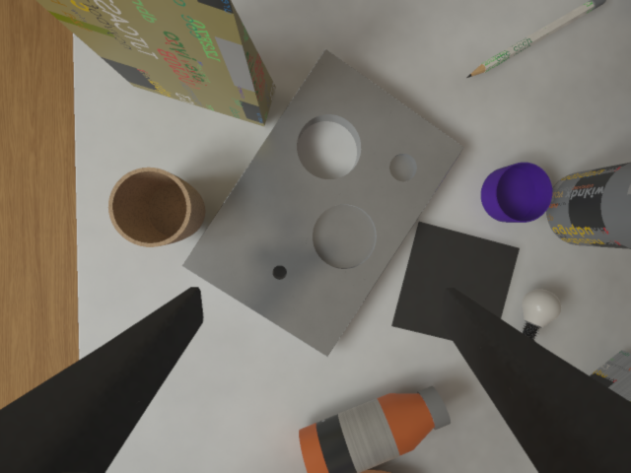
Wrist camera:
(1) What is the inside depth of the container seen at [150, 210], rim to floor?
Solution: approximately 5 cm
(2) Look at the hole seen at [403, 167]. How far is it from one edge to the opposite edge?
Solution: approximately 2 cm
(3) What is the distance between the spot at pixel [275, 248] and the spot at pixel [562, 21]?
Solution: approximately 32 cm
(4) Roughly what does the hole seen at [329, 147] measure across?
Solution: approximately 5 cm
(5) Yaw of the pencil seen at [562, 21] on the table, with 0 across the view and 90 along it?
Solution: approximately 30°
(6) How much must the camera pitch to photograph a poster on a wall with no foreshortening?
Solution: approximately 86°
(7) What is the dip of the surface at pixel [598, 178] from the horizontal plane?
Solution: approximately 89°
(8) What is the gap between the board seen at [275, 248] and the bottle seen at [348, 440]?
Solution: approximately 5 cm
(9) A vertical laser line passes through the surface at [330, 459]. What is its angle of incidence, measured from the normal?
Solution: approximately 18°
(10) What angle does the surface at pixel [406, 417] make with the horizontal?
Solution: approximately 40°
